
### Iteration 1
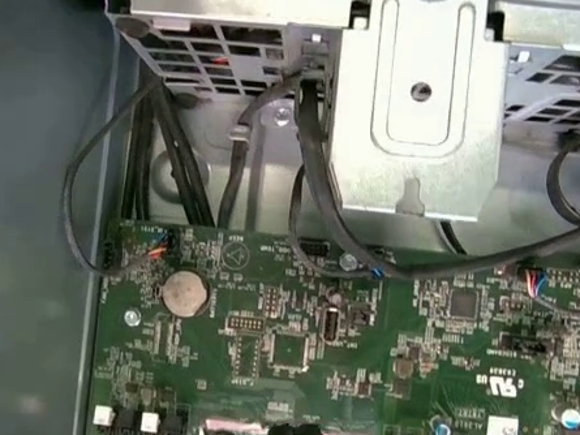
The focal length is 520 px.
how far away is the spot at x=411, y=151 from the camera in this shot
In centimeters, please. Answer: About 15.1 centimeters.
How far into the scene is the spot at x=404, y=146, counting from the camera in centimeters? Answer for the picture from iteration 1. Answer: It's 15.1 centimeters away.

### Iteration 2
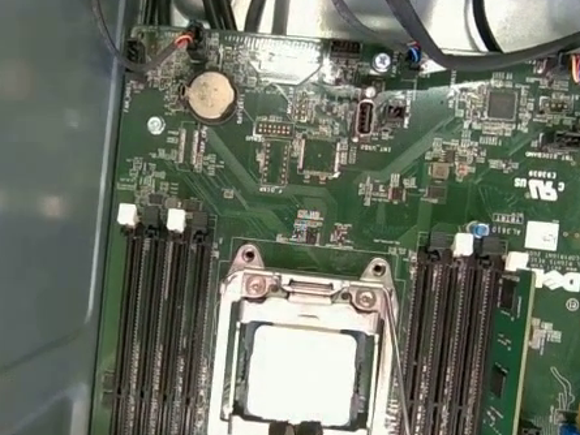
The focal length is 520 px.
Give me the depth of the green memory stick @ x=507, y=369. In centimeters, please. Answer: Approximately 19.8 centimeters.

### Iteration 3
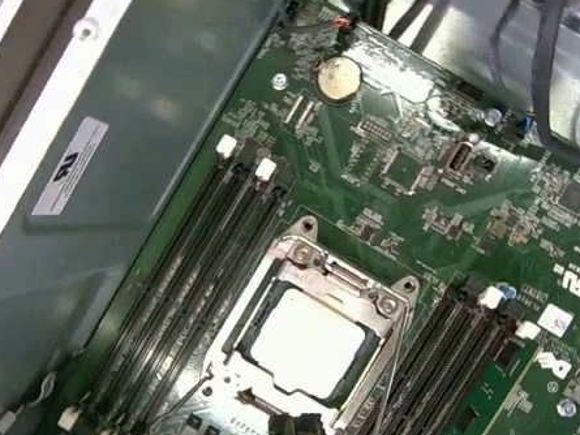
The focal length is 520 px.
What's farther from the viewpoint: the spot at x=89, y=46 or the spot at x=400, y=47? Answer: Looks like the spot at x=400, y=47.

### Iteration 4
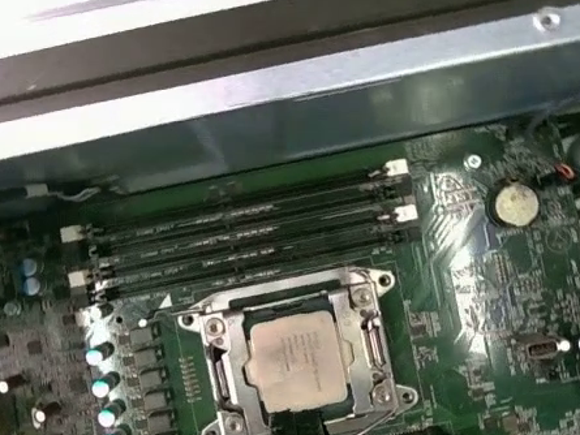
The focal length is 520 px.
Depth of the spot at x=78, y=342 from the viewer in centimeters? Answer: The spot at x=78, y=342 sits about 23.8 centimeters away.
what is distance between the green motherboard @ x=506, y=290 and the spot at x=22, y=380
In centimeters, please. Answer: My estimate is 23.2 centimeters.
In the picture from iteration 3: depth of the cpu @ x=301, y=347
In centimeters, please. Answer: The cpu @ x=301, y=347 sits about 23.9 centimeters away.

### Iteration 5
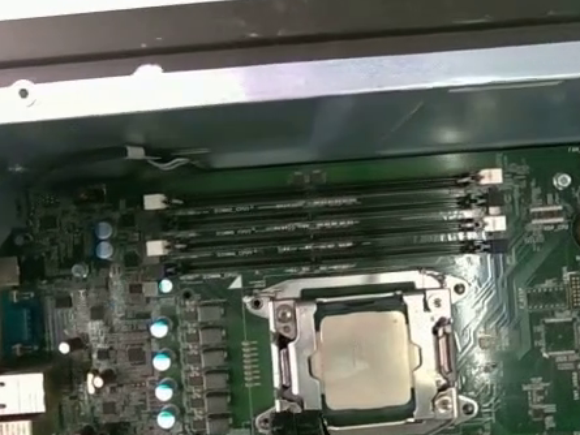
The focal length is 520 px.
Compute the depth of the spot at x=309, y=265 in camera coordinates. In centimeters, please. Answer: Looks like 24.0 centimeters.
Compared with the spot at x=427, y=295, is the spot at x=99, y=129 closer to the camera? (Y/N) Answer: Y
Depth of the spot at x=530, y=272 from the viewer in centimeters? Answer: Depth: 24.5 centimeters.
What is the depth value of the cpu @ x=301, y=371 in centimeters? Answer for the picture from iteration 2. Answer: That's 21.4 centimeters.

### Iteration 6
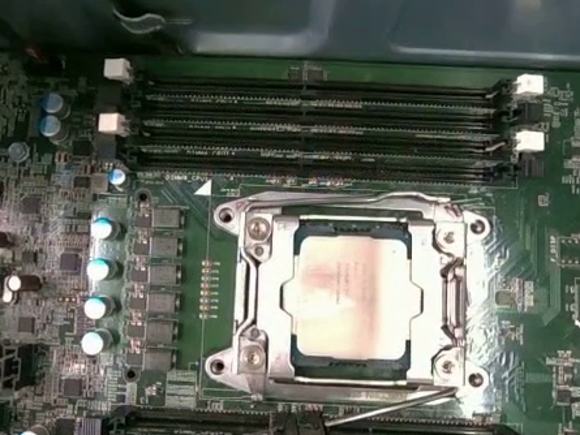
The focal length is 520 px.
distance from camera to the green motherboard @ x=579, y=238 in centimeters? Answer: Roughly 19.8 centimeters.
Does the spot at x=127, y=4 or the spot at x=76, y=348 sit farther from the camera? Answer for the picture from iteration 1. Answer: My answer is the spot at x=76, y=348.
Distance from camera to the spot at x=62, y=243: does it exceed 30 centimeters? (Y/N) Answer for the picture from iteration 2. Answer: N
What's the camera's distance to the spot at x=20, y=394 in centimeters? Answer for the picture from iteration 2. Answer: Close to 16.6 centimeters.
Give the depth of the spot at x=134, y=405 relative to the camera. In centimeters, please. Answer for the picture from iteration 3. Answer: 24.6 centimeters, roughly.
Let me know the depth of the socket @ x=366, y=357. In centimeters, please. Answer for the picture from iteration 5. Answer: 23.1 centimeters, roughly.
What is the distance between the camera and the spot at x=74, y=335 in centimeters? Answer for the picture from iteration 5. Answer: Estimated at 23.5 centimeters.
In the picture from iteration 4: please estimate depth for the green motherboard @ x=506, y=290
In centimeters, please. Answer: Somewhere near 24.7 centimeters.
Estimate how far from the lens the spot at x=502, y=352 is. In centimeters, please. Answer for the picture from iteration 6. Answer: Maybe 19.2 centimeters.
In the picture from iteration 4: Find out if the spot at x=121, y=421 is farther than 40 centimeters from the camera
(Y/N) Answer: N
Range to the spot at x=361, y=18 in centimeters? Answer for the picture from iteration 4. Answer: Looks like 9.5 centimeters.
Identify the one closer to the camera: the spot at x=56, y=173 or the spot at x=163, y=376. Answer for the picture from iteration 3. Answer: Closer: the spot at x=56, y=173
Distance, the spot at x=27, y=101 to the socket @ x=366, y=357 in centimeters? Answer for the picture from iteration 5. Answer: Just about 18.2 centimeters.
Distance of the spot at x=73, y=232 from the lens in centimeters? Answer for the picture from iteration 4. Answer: That's 22.3 centimeters.
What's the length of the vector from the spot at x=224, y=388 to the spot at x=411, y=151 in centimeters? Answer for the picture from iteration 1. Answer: Somewhere around 13.9 centimeters.
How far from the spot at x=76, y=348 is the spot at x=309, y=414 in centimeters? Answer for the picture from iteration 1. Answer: Approximately 10.6 centimeters.
